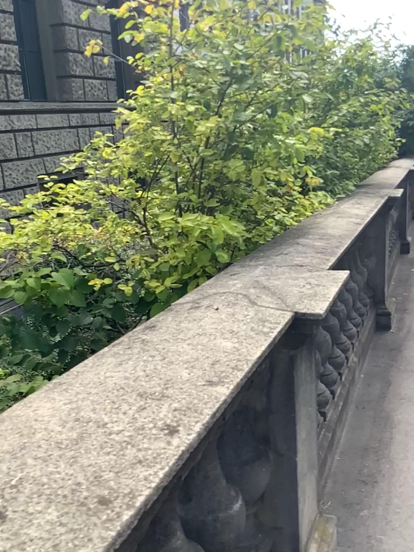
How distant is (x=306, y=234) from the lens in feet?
8.67

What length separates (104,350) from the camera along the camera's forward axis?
1.28 m

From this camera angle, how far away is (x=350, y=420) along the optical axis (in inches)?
127

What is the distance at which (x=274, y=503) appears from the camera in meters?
1.88

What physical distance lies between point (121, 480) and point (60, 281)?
210 cm

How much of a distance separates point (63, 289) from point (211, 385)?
1.84m

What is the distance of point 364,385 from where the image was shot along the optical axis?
3686mm

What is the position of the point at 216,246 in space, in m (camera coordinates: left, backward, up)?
(-0.04, -2.50, 0.12)

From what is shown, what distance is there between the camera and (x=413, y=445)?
2.93 m

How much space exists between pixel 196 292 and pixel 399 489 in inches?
57.6

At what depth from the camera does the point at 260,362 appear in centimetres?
174

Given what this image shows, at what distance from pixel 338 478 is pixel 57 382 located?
1936mm

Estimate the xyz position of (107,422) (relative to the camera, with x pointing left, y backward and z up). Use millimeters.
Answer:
(153, -944, -226)

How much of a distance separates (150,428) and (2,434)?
217 millimetres

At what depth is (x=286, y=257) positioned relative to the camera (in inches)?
86.3

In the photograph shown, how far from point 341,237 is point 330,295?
89cm

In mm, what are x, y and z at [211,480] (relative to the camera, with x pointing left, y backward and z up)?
(-11, -1490, -501)

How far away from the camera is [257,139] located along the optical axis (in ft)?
8.52
